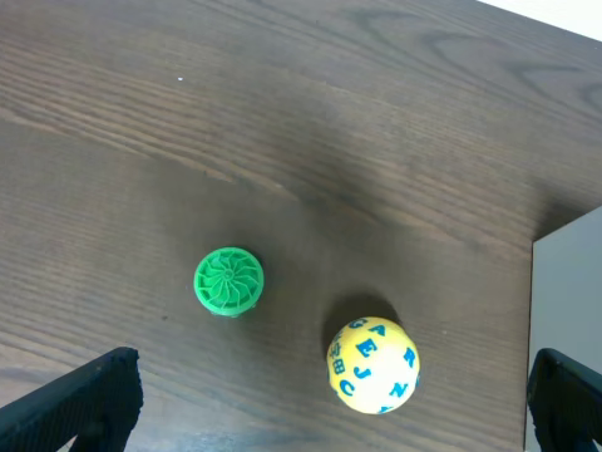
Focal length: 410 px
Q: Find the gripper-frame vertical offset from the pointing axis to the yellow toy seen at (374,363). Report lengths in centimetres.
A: The up/down offset of the yellow toy seen at (374,363) from the tool axis, in the gripper's frame, is 12.4 cm down.
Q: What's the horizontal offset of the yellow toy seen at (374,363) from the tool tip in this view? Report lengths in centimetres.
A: It comes to 3.0 cm right.
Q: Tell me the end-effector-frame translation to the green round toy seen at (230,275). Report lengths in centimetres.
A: Shift 7.5 cm left, 9.6 cm down and 19.0 cm forward.
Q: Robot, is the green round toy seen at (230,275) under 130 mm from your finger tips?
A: No
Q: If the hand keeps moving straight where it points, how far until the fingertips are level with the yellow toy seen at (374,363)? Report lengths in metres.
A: Roughly 0.128 m ahead of the tips.
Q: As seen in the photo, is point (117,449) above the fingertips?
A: No.
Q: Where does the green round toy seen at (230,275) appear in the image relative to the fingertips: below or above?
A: The green round toy seen at (230,275) appears above the fingertips in the image.
